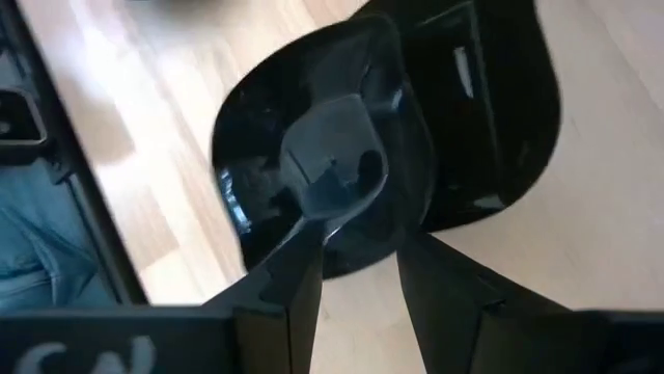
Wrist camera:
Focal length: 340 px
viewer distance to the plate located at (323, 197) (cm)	11.8
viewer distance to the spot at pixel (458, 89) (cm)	10.3
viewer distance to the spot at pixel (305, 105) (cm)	12.0
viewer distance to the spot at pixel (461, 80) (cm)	10.2
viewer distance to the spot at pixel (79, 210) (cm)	24.0
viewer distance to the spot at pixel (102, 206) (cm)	23.7
